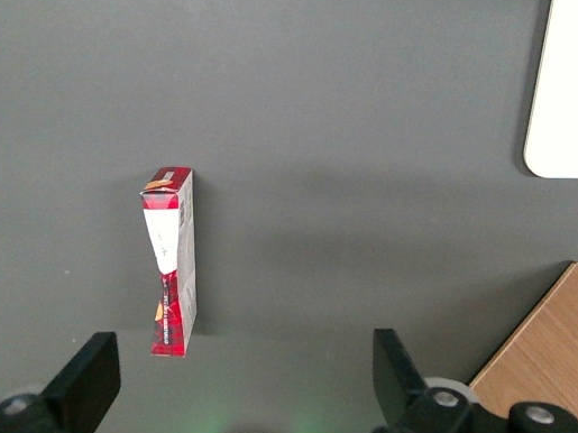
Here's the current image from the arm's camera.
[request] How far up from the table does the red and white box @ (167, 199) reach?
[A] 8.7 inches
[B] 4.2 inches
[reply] B
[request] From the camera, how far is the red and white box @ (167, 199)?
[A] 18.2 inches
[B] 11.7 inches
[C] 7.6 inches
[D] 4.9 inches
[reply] A
